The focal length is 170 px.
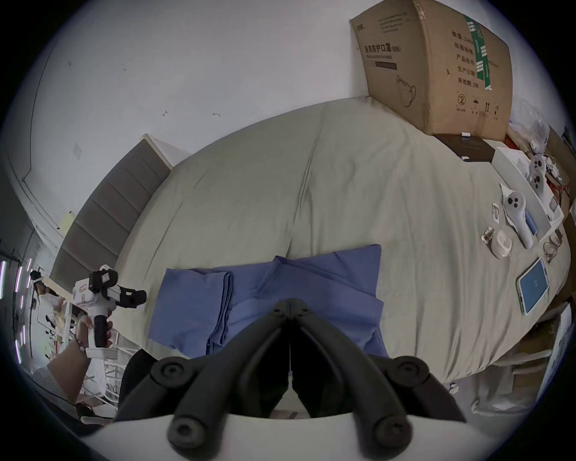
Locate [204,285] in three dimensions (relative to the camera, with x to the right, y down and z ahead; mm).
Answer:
(-165, 108, 298)

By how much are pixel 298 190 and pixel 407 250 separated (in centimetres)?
25.8

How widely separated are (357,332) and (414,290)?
102mm

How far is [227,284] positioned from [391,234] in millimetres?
295

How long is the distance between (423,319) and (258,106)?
1.148 meters

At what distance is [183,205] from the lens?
0.569 m

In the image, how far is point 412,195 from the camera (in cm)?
27.3

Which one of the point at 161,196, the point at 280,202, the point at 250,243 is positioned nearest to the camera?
the point at 250,243

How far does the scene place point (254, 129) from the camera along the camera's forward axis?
817 millimetres

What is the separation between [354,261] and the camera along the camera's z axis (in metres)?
0.235

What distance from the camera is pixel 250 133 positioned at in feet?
2.586

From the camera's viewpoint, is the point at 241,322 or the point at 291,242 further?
the point at 291,242

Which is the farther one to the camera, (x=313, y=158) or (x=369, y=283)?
(x=313, y=158)

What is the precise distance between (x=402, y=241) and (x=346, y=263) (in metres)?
0.103

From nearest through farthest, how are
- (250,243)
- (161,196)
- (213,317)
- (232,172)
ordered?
1. (213,317)
2. (250,243)
3. (232,172)
4. (161,196)

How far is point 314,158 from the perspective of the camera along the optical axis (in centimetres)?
44.1

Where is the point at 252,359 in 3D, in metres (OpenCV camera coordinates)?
(-0.014, 0.050, 0.054)

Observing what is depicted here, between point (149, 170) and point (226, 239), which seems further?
point (149, 170)

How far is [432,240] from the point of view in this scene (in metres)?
0.215

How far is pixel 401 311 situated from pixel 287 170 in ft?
1.353

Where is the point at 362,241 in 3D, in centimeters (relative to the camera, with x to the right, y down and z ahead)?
(12.2, 1.7, 26.1)

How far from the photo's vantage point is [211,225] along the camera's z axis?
16.59 inches

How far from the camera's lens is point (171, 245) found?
44.6 cm
